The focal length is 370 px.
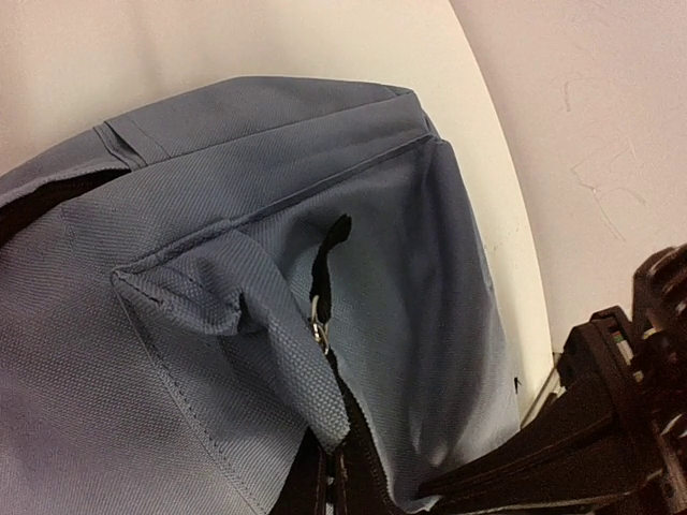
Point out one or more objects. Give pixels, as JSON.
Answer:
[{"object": "metal zipper slider", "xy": [318, 327]}]

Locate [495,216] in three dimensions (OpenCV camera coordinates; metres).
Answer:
(0.212, -0.045, 0.448)

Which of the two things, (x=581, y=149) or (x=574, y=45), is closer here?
(x=574, y=45)

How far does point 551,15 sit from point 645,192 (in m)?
0.29

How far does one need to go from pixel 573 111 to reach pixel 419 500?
1.738 ft

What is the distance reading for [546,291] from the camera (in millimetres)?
555

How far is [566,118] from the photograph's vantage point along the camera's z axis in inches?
17.11

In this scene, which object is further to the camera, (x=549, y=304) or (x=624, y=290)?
(x=549, y=304)

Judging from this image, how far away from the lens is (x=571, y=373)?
13.8 cm

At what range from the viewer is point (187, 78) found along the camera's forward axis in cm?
22.2

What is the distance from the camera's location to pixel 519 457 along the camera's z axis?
0.335ft

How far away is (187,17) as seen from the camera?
222 millimetres

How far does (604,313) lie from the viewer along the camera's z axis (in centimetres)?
12.2

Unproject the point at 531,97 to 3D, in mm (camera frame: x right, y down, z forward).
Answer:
(293, -228, 456)

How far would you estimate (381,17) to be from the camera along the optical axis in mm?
353

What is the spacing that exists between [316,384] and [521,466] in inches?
3.14

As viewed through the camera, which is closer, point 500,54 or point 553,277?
point 500,54

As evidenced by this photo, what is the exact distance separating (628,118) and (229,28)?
1.655 feet
